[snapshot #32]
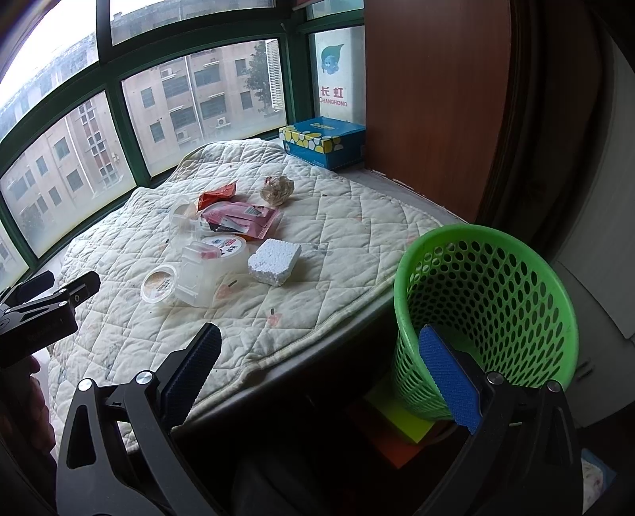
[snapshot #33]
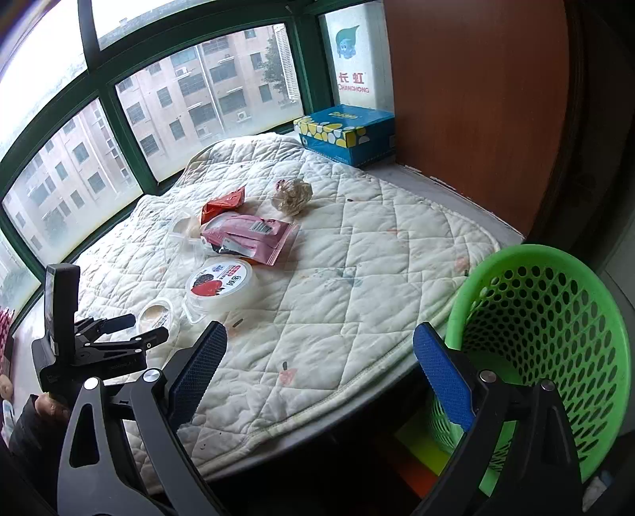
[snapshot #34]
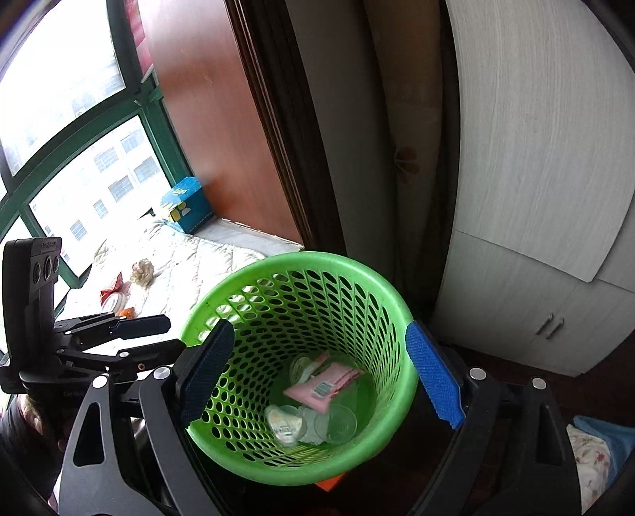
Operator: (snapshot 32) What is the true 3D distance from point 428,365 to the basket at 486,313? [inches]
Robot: 14.1
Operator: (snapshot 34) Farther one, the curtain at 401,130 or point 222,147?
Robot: curtain at 401,130
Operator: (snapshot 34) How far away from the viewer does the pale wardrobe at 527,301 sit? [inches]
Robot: 16.6
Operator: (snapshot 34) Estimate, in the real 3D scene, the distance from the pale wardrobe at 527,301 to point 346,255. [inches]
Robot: 18.3
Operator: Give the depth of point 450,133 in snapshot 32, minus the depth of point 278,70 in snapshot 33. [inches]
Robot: -11.4
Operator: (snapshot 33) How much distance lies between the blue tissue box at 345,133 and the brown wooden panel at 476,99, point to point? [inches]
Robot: 9.4
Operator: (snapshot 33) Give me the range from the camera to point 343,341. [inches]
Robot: 9.1
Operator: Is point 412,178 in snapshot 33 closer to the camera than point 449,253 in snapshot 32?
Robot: no
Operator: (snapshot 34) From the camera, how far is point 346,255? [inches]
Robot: 19.9
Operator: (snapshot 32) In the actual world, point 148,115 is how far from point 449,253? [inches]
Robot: 34.6
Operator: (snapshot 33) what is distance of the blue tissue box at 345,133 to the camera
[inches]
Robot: 15.8
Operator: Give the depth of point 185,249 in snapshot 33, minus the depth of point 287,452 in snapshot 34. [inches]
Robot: 6.2
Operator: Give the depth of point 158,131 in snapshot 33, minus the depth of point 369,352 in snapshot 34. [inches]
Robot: 7.7
